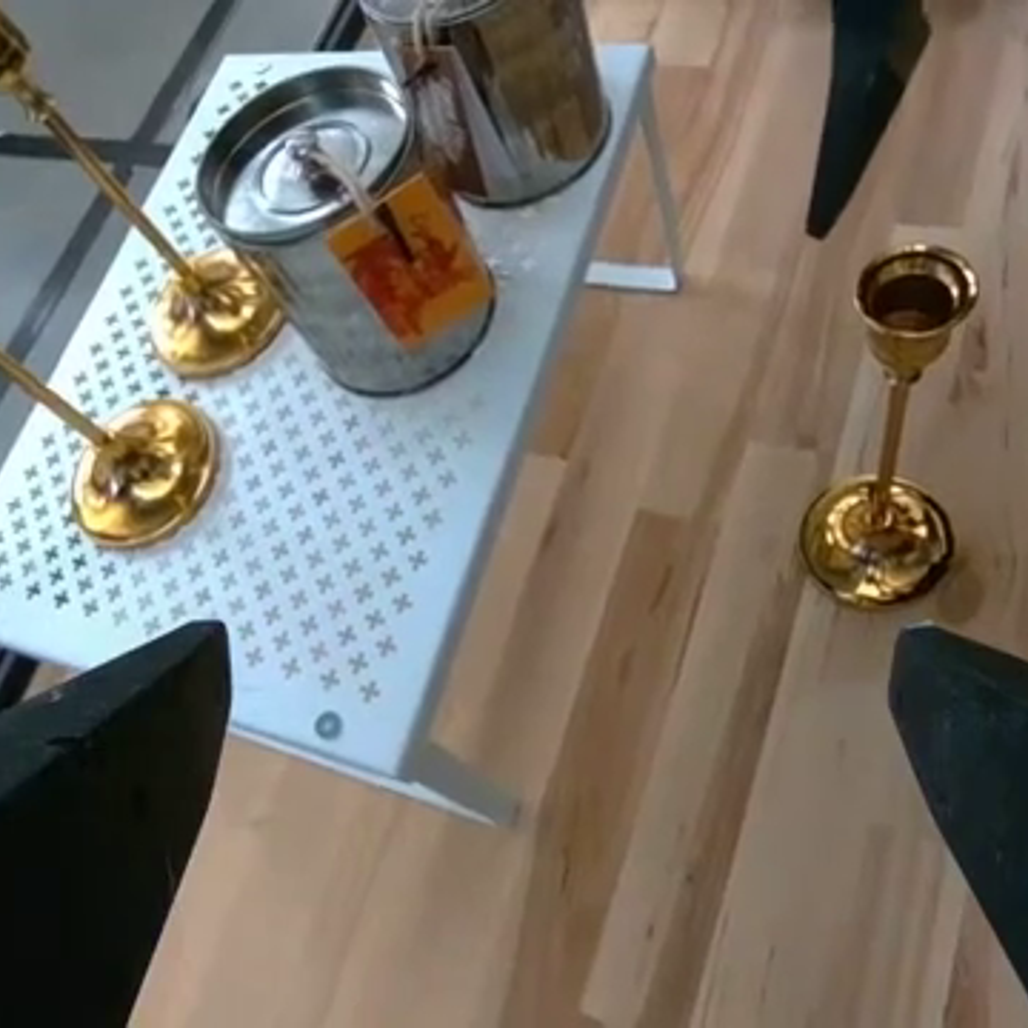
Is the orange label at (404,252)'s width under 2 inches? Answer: Yes
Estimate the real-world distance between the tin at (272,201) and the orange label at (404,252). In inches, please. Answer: 1.9
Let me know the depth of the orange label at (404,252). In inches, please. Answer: 11.1
